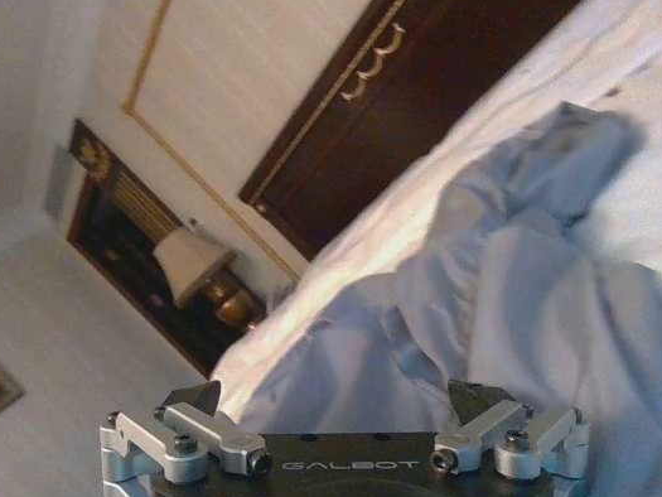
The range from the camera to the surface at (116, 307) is 3.741 m.
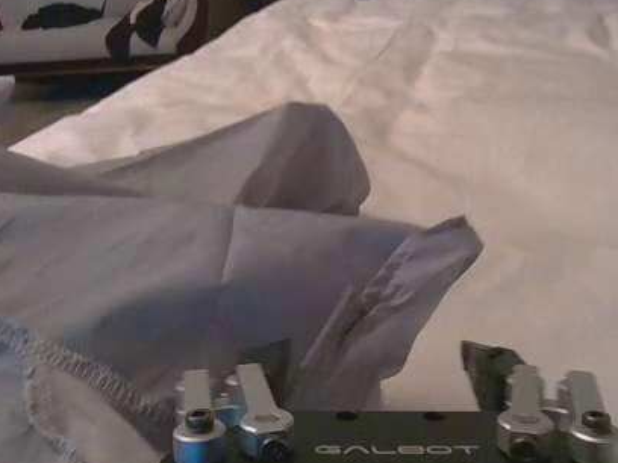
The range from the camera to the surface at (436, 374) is 0.323 m.
